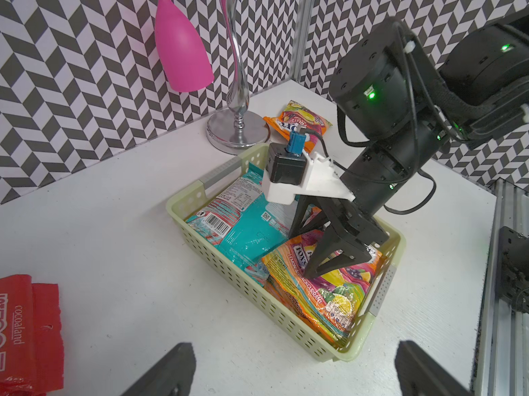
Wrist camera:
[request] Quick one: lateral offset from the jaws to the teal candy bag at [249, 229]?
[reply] left by 0.047 meters
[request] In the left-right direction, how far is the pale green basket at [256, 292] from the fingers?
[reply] left by 0.031 meters
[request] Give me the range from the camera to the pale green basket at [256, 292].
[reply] 0.291 meters
